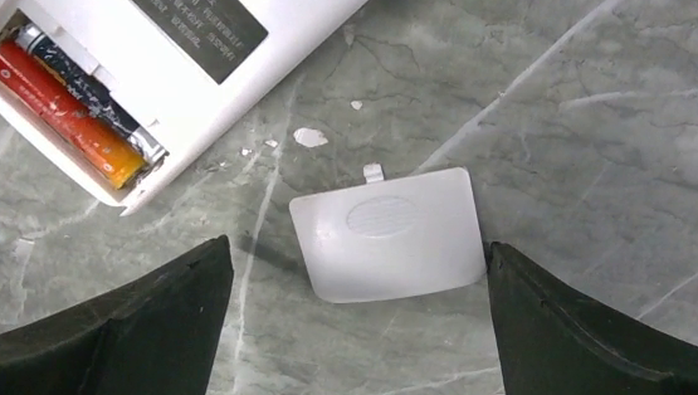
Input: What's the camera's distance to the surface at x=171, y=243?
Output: It's roughly 16.5 cm from the lens.
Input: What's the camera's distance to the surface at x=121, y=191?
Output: It's roughly 14.4 cm from the lens.
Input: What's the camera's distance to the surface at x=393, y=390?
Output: It's roughly 18.0 cm from the lens.
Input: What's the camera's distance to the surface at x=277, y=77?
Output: It's roughly 12.0 cm from the lens.
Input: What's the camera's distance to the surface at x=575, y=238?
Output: It's roughly 14.5 cm from the lens.
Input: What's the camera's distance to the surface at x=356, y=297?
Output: It's roughly 16.4 cm from the lens.
